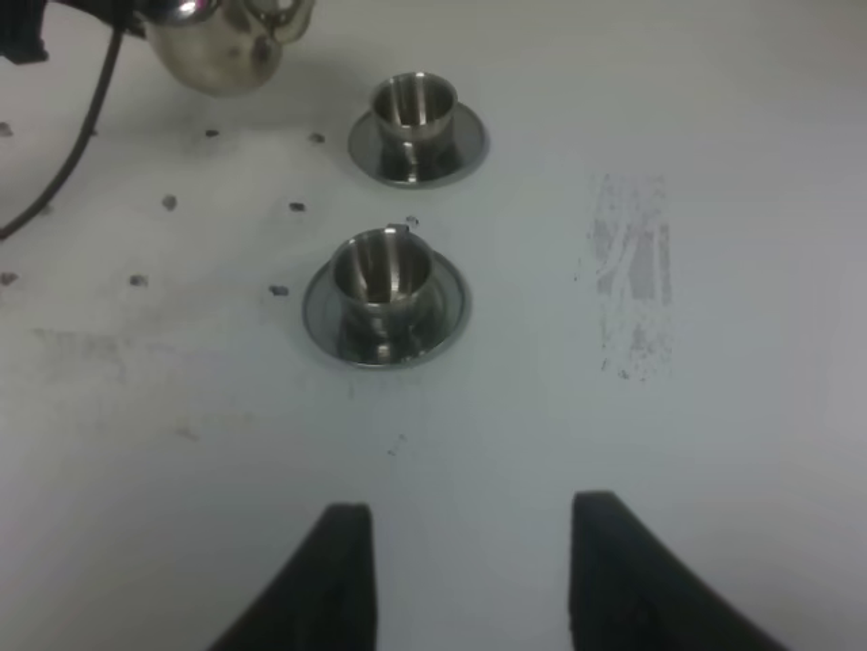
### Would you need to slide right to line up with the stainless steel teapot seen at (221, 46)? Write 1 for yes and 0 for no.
0

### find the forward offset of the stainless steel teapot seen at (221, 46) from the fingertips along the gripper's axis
Roughly 35.9 centimeters.

